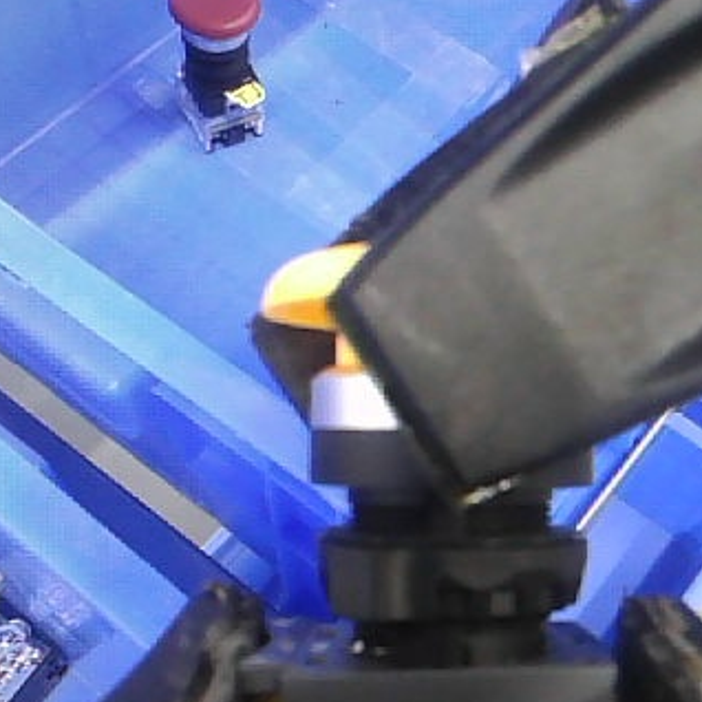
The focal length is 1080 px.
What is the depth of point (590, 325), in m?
0.107
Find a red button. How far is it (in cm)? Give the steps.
Pixel: (215, 1)
Endpoints: (168, 3), (259, 3)
Size in pixels = 259 - 168 = 91 px
Physical size ≈ 3.9 cm
Depth = focal length * physical size / size in pixels = 1080 * 3.9 / 91 = 46.3 cm
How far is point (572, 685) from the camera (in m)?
0.102
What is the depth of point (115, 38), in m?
0.502
